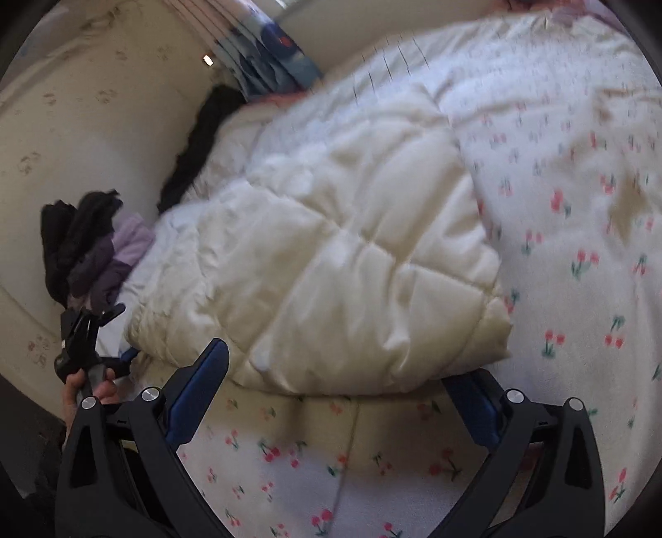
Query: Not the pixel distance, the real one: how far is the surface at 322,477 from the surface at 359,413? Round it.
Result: 5 centimetres.
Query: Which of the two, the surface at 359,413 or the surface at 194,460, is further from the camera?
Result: The surface at 194,460.
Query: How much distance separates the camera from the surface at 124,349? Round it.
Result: 34 centimetres.
